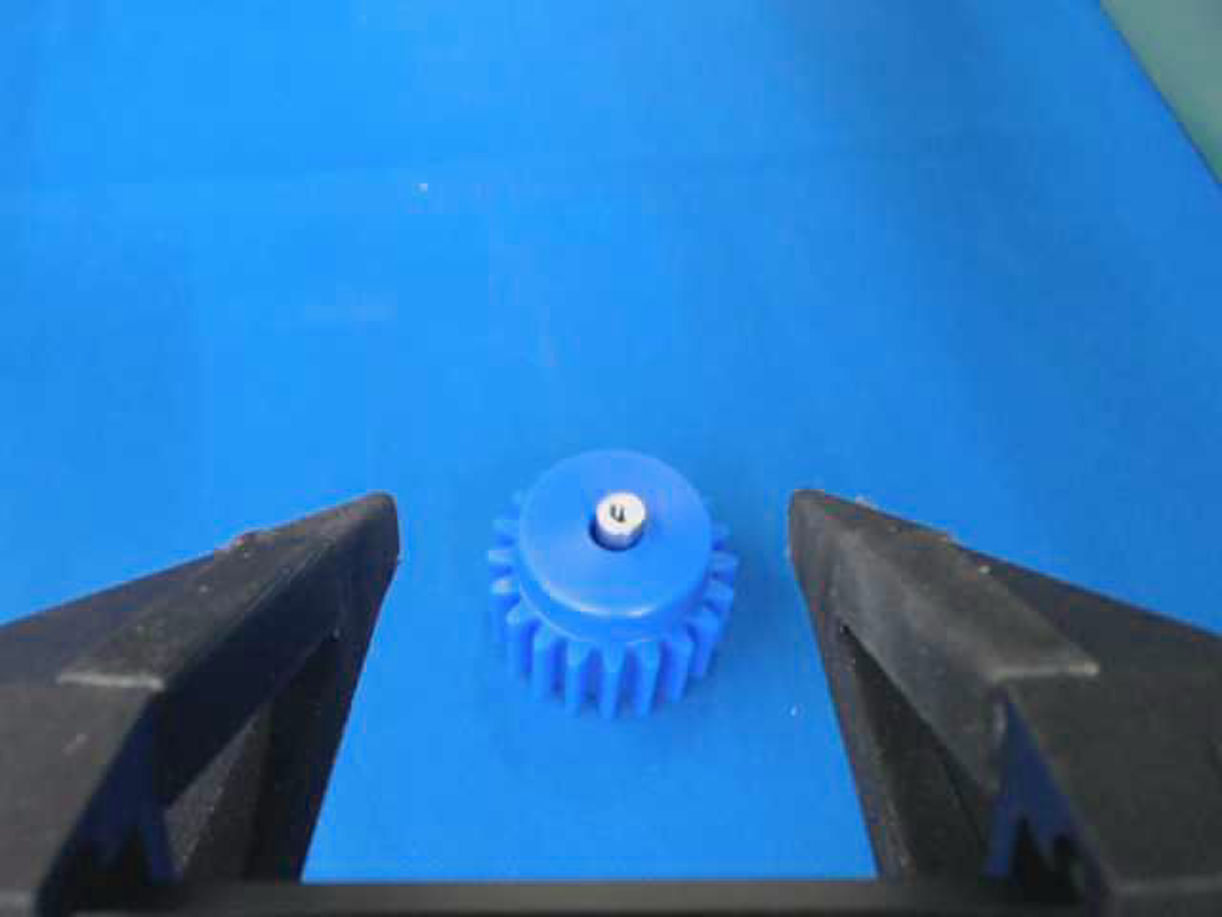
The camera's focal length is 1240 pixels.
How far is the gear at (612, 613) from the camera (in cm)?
31.9
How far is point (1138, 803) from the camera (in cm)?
7.5
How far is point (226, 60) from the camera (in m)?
0.47
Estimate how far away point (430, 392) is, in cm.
38.3
